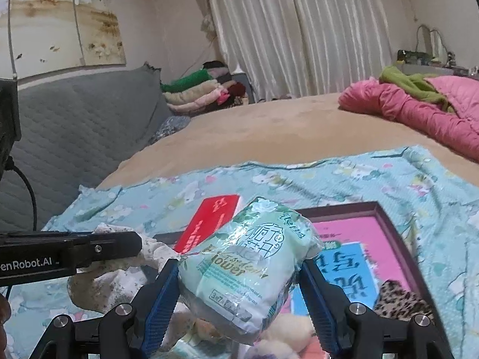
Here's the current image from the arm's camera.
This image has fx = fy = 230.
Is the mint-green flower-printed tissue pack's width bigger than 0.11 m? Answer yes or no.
No.
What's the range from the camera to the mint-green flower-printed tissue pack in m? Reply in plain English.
Depth: 0.10 m.
